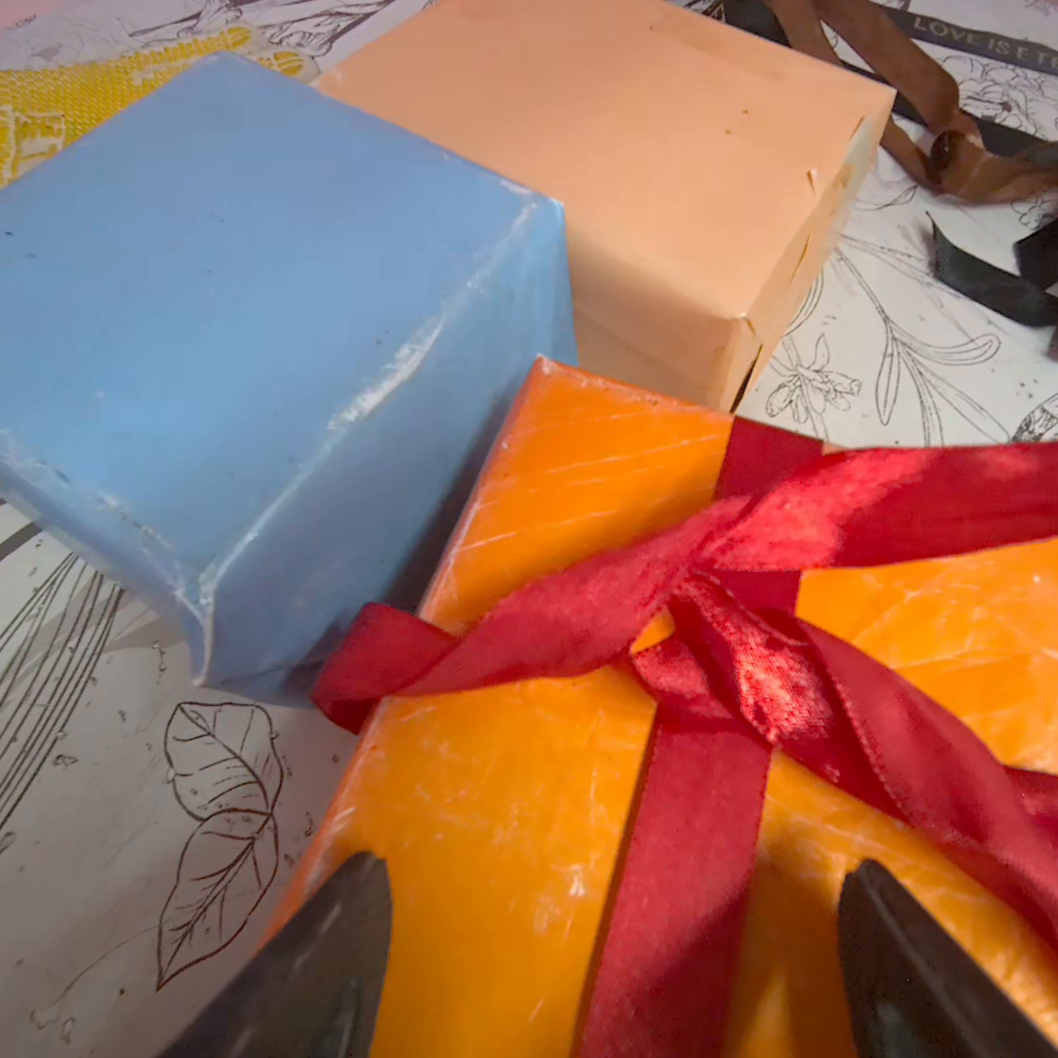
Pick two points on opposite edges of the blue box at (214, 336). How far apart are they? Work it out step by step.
Real span ≈ 12.9 cm
Opposite edges: (49, 529), (396, 127)
Span in the image = √((396 − 49)² + (529 − 127)²) = 531 px
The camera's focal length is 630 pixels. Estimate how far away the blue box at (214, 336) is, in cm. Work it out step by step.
Distance from the camera = focal length × real span ÷ span in the image = 630 × 12.9 ÷ 531 = 15.3 cm
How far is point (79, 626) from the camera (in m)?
0.193
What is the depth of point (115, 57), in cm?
32.4
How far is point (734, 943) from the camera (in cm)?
9.6
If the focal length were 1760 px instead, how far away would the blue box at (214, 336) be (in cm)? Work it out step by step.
Distance from the camera = focal length × real span ÷ span in the image = 1760 × 12.9 ÷ 531 = 42.8 cm
